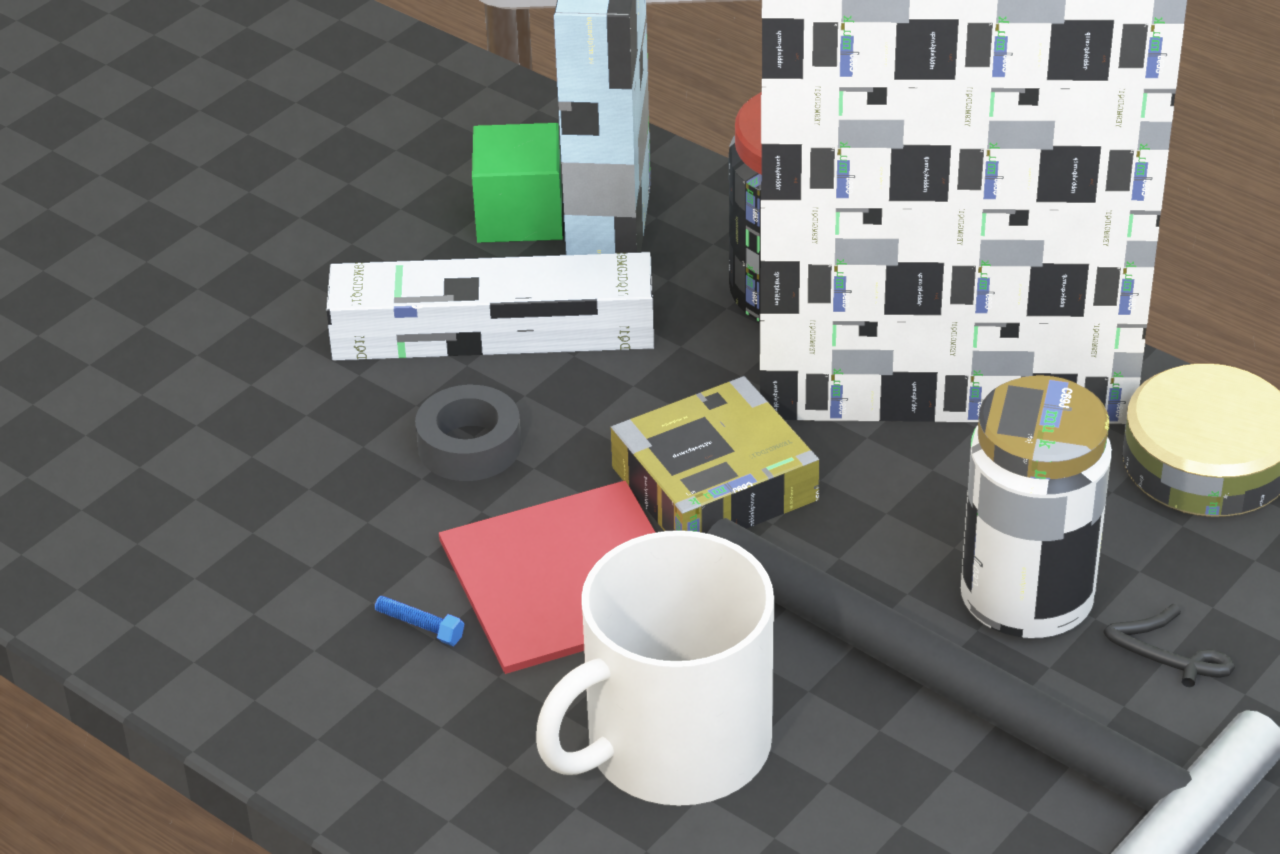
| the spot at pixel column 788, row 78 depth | 1.3 m |
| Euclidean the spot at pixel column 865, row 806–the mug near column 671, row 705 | 0.1 m |
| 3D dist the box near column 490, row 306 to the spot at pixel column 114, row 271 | 0.2 m |
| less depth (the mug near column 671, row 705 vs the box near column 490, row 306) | the mug |
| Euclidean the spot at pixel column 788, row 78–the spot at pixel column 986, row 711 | 0.3 m |
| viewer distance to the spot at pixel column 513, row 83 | 1.7 m |
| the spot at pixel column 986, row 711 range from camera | 1.3 m |
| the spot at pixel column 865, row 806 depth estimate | 1.3 m |
